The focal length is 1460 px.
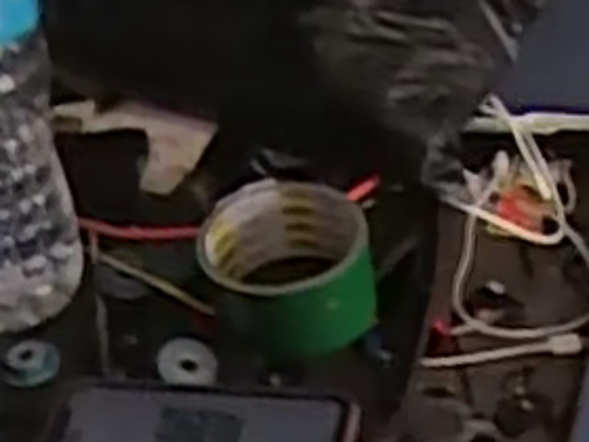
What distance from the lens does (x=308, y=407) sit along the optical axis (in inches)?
27.99

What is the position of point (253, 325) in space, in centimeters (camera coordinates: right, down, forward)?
(-2.0, 5.2, 73.1)

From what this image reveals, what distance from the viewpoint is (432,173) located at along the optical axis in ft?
2.625

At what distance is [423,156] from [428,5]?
0.098 m

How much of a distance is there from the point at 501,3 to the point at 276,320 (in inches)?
11.13

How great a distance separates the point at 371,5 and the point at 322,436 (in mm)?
266

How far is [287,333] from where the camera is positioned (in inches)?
28.88

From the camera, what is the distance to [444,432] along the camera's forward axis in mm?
577

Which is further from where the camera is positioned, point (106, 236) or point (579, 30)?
point (579, 30)

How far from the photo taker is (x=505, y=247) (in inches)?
34.24

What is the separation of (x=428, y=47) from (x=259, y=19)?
0.097 meters

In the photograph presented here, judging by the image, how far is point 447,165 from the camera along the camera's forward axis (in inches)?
31.83

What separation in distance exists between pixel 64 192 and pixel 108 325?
0.080 m

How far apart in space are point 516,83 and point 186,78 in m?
0.211

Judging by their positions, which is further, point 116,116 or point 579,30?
point 579,30

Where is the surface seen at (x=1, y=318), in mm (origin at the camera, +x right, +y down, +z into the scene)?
(-154, 51, 767)

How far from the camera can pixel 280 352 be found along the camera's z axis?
0.736 metres

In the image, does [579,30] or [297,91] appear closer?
[297,91]

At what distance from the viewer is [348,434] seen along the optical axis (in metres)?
0.685

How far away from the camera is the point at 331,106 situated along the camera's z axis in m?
0.837

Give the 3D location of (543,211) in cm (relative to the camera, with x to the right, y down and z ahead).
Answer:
(15.6, -0.6, 91.3)
